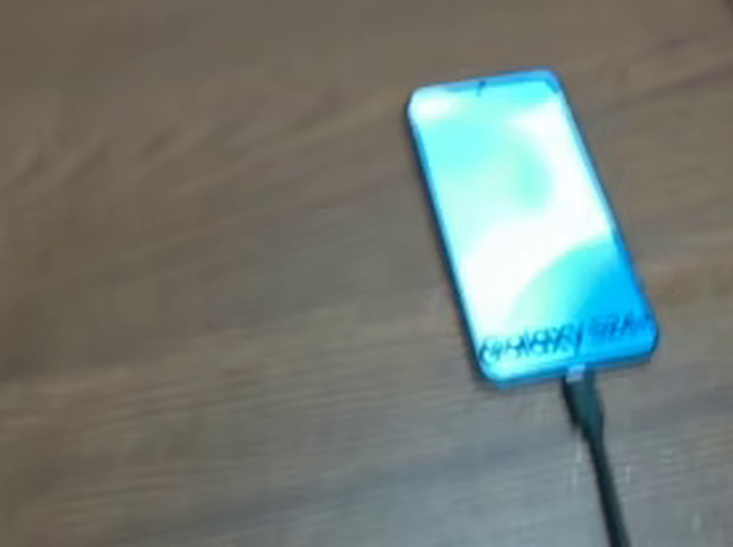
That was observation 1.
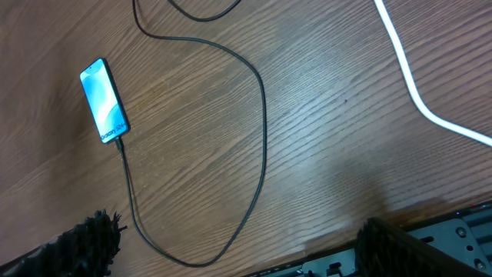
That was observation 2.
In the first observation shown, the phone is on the right.
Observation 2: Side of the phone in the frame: left.
